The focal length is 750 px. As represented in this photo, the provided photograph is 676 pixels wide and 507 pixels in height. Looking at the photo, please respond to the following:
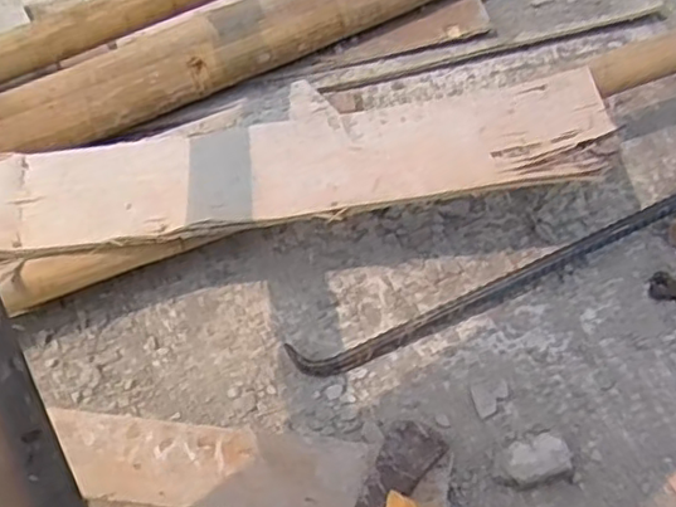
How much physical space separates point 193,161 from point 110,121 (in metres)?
0.261

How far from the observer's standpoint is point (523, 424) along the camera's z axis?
743mm

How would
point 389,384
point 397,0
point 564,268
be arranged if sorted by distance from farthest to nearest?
point 397,0, point 564,268, point 389,384

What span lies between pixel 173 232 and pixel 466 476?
390mm

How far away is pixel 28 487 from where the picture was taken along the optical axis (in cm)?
39.1

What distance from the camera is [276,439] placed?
0.723m

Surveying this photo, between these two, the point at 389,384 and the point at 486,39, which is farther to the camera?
the point at 486,39

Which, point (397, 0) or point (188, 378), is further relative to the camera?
point (397, 0)

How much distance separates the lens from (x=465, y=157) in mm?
809

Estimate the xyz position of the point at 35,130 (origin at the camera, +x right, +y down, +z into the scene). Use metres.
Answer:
(-0.401, -0.162, 1.039)

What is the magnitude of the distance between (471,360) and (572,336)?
0.115 metres

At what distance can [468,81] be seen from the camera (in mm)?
1136

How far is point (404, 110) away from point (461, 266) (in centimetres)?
19.4

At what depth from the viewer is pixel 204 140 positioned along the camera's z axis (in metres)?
0.900

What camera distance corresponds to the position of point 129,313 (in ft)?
2.969

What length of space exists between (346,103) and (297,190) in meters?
0.312

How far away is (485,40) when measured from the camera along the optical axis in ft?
3.805

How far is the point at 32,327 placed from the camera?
90.7 centimetres

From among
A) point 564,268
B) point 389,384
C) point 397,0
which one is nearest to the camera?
point 389,384

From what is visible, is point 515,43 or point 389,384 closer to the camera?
point 389,384

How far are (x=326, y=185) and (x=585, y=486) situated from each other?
40.3 centimetres

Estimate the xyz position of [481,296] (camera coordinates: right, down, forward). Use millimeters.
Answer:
(160, 48, 831)

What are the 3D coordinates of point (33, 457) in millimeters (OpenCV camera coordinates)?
(-161, 108, 399)
